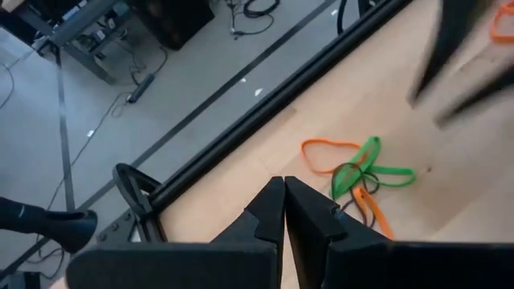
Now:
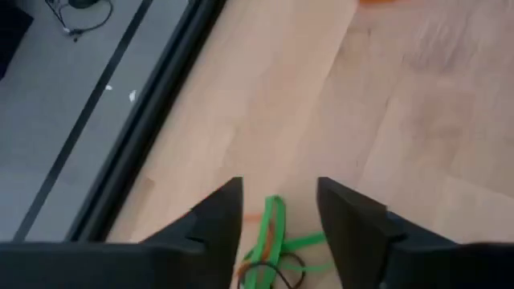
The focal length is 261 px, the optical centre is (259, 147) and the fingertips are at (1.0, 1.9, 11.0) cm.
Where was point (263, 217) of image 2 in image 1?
[363, 147]
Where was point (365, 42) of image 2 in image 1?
[486, 66]
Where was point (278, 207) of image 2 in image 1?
[375, 144]
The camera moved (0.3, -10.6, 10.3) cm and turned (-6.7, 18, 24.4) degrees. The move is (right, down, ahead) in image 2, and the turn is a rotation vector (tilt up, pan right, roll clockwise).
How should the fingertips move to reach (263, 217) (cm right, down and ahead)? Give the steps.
Same point in image 1: (363, 147)
Lens distortion: small
Corrected for the turn = (363, 147) rotated by (6.7, -18, -24.4) degrees = (264, 94)
Disparity in y = 94 - 217 = -123 px
Pixels from centre = 94 - 147 = -53 px
Depth = (focal length * move down - pixels from centre * move ahead) / disparity = (261 * (-10.6) - (-53) * 10.3) / (-123) = (-2766.6 - (-545.9)) / (-123) = -2220.7 / (-123) = 18.1 cm
Right of the camera = (x - centre x) * depth / focal length = (263 - 259) * 18.1 / 261 = 0.3 cm
Down from the camera = (y - centre y) * depth / focal length = (217 - 147) * 18.1 / 261 = 4.9 cm
Offset = (right, down, depth) - fingertips = (0.3, 4.9, 18.1) - (1.0, 1.9, 11.0) = (-0.7, 3.0, 7.1) cm
Between the fingers? no
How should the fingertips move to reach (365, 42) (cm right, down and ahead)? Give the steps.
Same point in image 1: (486, 66)
Lens distortion: small
Corrected for the turn = (486, 66) rotated by (6.7, -18, -24.4) degrees = (330, -14)
Disparity in y = -14 - 42 = -56 px
Pixels from centre = -14 - 147 = -161 px
Depth = (focal length * move down - pixels from centre * move ahead) / disparity = (261 * (-10.6) - (-161) * 10.3) / (-56) = (-2766.6 - (-1658.3)) / (-56) = -1108.3 / (-56) = 19.8 cm
Right of the camera ≈ 8.2 cm
Down from the camera ≈ -8.0 cm
Offset = (right, down, depth) - fingertips = (8.2, -8.0, 19.8) - (1.0, 1.9, 11.0) = (7.2, -9.9, 8.8) cm
Between the fingers? no
